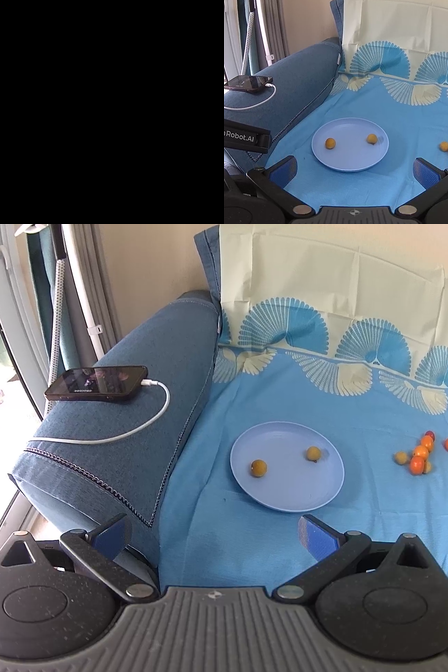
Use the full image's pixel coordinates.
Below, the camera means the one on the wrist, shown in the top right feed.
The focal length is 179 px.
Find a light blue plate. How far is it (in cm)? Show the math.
Pixel: (347, 164)
Endpoints: (311, 145), (389, 145)
Size in the image = 389 - 311 = 78 px
Real size ≈ 19.2 cm
Distance = focal length × real size / size in the image = 179 × 19.2 / 78 = 44.1 cm
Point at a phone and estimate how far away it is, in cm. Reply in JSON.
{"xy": [248, 83], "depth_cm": 41.1}
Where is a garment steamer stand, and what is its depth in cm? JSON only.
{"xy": [250, 4], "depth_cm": 61.2}
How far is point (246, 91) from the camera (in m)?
0.389
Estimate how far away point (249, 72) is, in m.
0.850
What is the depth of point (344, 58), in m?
0.761
